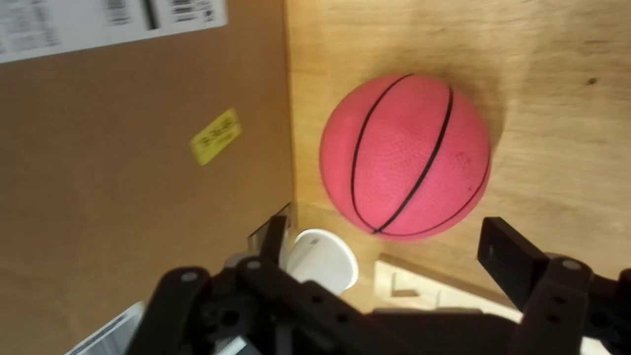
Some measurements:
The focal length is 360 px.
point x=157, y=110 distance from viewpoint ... 23.3 centimeters
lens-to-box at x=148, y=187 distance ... 24.1 centimeters
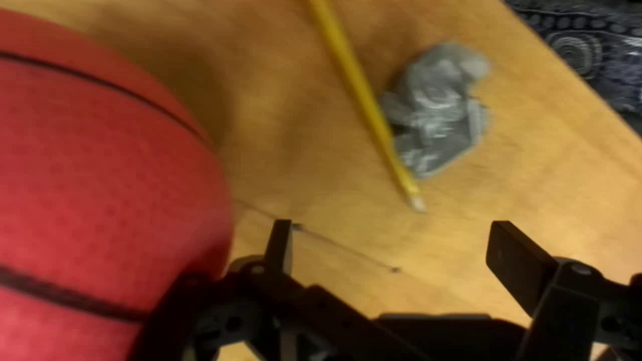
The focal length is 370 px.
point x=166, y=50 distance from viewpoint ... 14.3 centimeters
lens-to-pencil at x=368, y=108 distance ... 16.4 centimeters
